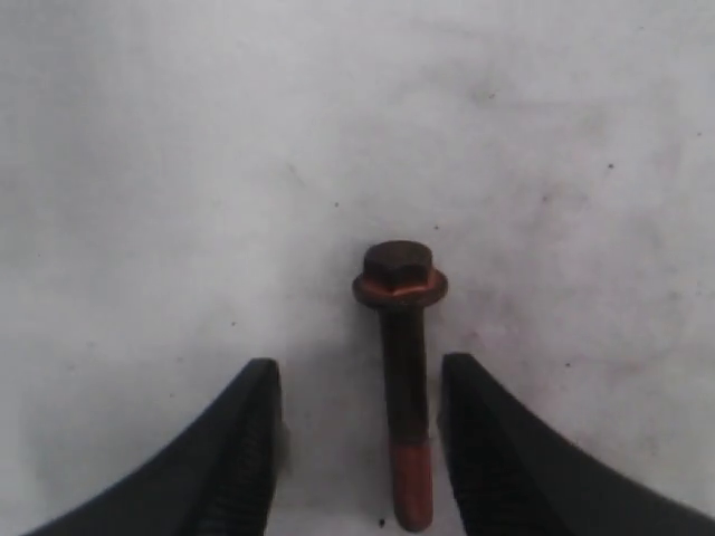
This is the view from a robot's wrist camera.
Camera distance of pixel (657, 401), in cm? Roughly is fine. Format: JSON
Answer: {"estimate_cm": 14}
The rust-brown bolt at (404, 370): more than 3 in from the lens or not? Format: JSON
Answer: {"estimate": true}
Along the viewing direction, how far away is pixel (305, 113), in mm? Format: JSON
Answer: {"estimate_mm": 118}
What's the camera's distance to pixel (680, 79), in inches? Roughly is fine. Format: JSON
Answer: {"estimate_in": 5}
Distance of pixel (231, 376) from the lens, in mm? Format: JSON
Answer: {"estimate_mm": 132}
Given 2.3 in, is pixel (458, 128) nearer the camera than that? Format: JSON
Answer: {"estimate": false}
